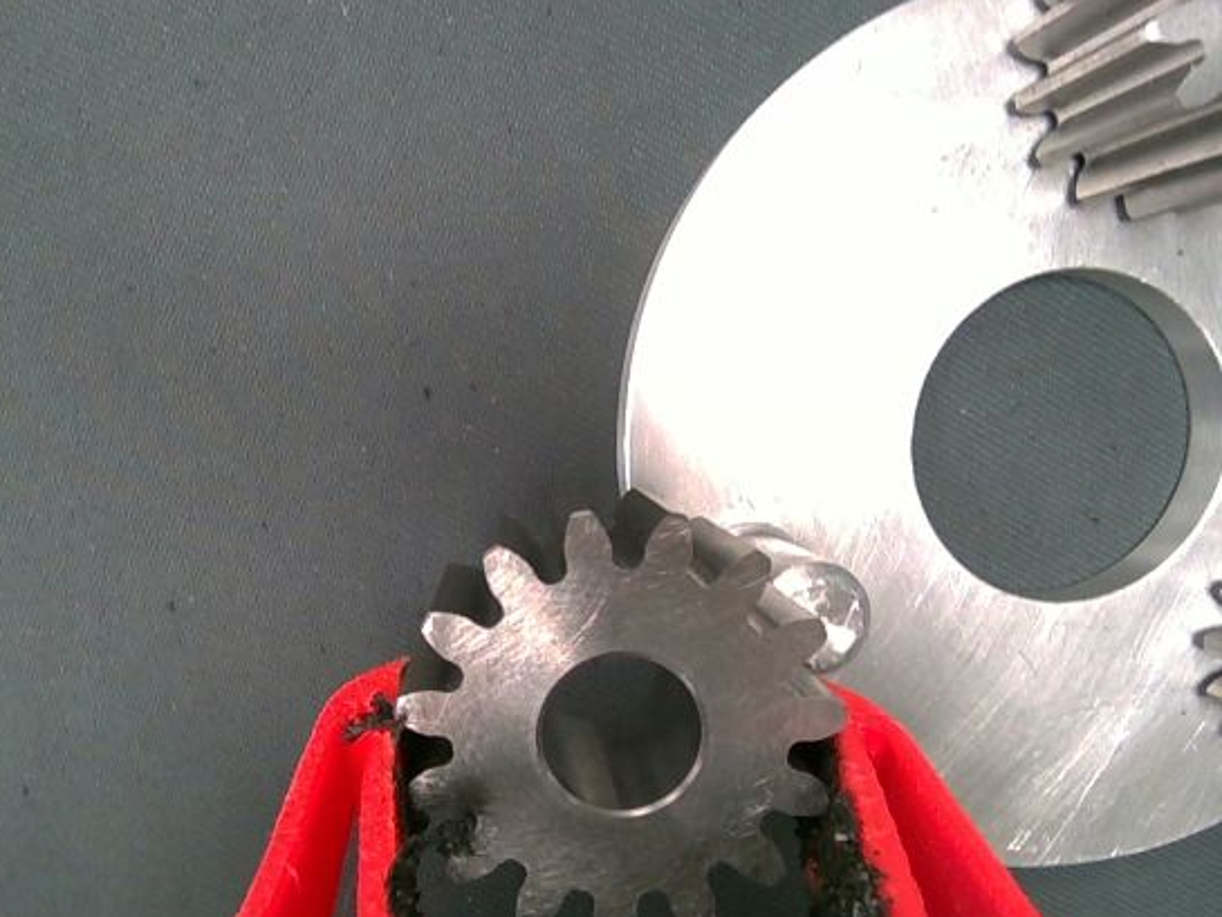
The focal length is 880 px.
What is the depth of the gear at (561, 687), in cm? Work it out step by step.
Real size ~ 3.5 cm
Edge pixels: (447, 612), (764, 820)
Size in pixels = sqrt((764 - 447)**2 + (820 - 612)**2) = 379 px
Distance from the camera = focal length * real size / size in pixels = 880 * 3.5 / 379 = 8.1 cm
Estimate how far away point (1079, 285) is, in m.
0.139
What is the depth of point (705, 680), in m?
0.078
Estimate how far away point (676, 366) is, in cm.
13.2
